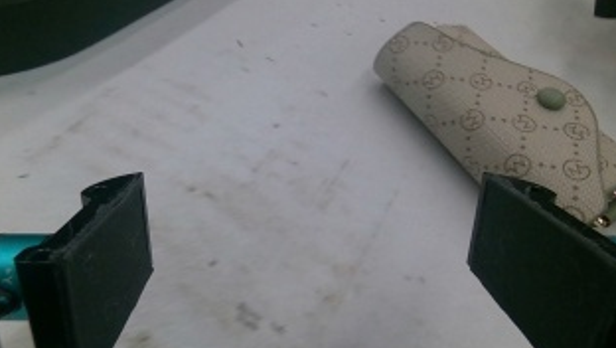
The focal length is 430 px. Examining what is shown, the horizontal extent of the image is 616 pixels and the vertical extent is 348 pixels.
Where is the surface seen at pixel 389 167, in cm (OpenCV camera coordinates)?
(3.3, -0.3, 18.0)

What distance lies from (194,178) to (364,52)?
4.73 inches

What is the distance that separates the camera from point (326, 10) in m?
0.25

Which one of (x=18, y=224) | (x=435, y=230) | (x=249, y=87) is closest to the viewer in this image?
(x=18, y=224)

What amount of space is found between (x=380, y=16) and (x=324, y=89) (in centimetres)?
7.9

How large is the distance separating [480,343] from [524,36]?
0.20 m

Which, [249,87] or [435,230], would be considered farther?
[249,87]

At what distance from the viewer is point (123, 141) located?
162mm

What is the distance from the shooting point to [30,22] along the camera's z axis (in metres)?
0.16

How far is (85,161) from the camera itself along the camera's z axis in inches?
6.02

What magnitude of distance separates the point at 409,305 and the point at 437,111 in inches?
3.18

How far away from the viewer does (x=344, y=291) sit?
141 millimetres

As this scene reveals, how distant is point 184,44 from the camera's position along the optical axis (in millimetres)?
206

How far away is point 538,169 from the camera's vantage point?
6.18 inches

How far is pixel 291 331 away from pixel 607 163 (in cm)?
12.9

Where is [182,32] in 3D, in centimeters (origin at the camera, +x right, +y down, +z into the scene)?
(-6.2, -7.0, 21.1)

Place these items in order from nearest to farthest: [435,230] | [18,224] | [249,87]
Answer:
[18,224] → [435,230] → [249,87]

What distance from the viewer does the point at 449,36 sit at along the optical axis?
0.665 feet

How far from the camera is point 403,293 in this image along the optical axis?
145 mm

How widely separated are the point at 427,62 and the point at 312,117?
0.05 m

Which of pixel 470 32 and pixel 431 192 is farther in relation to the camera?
pixel 470 32

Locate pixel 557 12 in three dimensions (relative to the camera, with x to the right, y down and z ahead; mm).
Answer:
(162, -105, 297)
